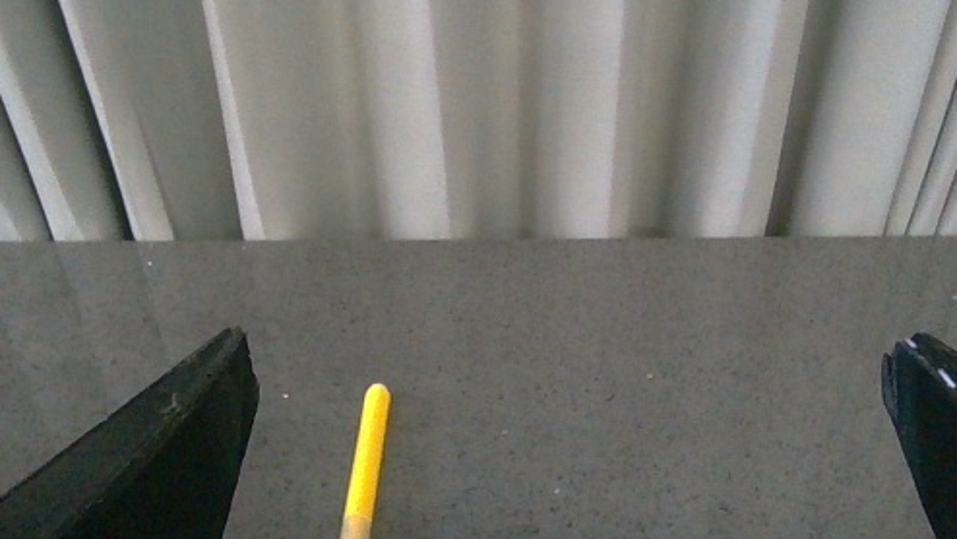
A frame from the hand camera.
### Checking alignment with the yellow marker near (367, 462): does the arm go left or right?
[A] left
[B] right
A

### After a 55 cm push forward along its pointing axis, is the end effector still shy of the yellow marker near (367, 462)?
[A] Yes
[B] No
B

